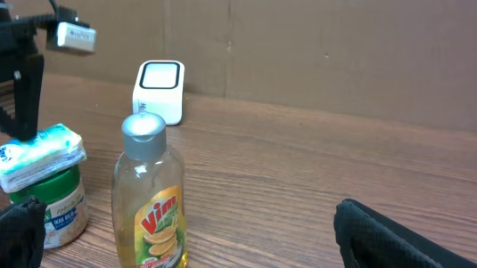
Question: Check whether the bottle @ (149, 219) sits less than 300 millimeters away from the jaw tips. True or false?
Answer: True.

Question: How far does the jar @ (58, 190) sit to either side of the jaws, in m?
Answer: 0.130 meters to the left.

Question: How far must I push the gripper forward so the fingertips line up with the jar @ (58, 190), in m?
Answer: About 0.139 meters.

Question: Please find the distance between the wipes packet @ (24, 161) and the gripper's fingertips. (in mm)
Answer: About 210 millimeters.

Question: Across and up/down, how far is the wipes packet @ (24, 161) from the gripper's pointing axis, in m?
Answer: 0.148 meters to the left / 0.073 meters down.

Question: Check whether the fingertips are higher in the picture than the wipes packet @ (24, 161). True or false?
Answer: False.

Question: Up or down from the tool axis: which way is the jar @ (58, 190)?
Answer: Down.

